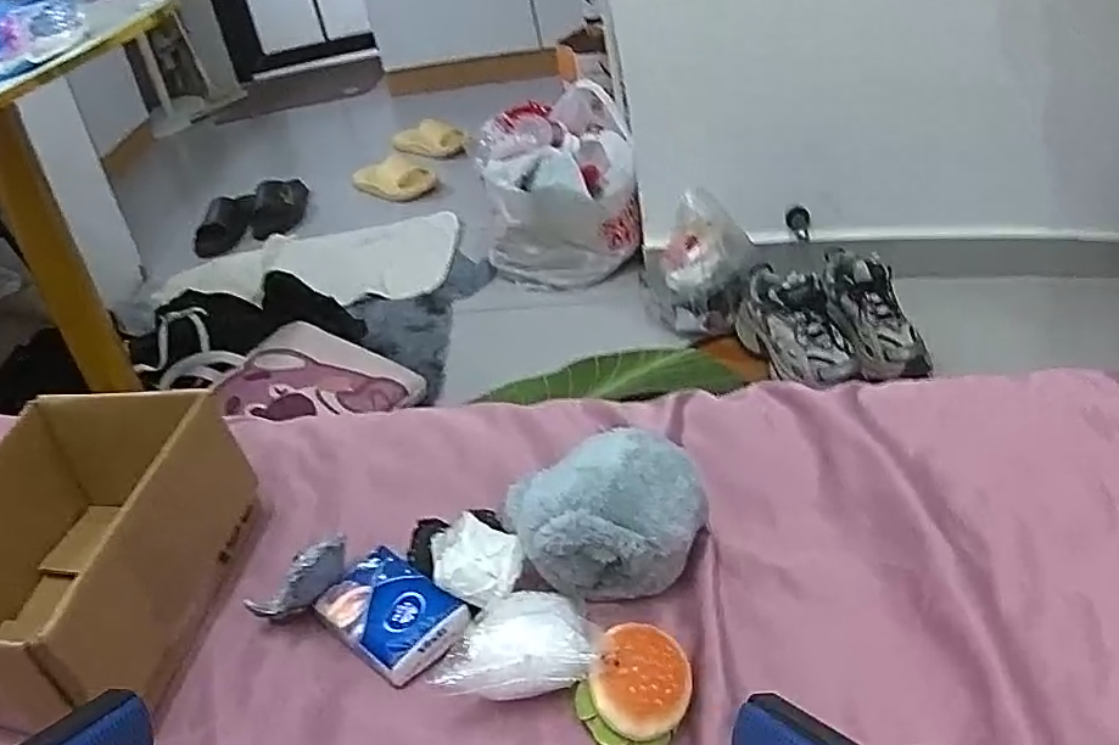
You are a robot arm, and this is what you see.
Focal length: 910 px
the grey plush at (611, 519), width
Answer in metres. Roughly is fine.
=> 0.09 m
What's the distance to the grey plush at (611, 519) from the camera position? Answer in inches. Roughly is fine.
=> 16 in
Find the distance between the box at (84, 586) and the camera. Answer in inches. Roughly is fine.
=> 16 in
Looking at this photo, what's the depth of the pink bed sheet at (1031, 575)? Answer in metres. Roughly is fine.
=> 0.37 m
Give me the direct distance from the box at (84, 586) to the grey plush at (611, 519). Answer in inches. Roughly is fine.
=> 10 in
